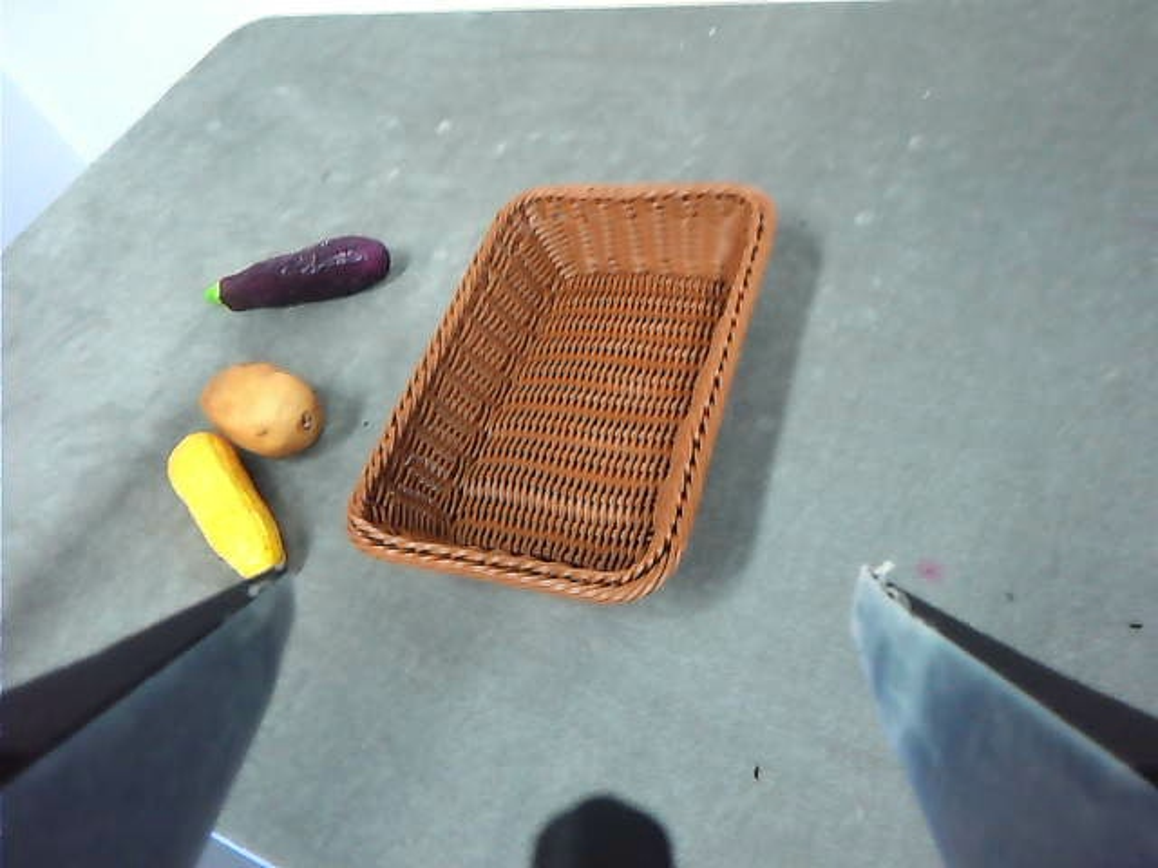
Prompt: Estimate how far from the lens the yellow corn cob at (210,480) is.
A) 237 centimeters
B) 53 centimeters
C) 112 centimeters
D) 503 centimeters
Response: B

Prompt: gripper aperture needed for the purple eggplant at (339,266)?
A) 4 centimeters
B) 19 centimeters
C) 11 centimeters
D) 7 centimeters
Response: A

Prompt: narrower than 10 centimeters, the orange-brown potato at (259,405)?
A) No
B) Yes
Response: B

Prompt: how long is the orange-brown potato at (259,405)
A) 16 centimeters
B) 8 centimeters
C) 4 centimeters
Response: B

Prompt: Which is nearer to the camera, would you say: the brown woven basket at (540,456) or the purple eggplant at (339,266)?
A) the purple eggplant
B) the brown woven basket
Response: B

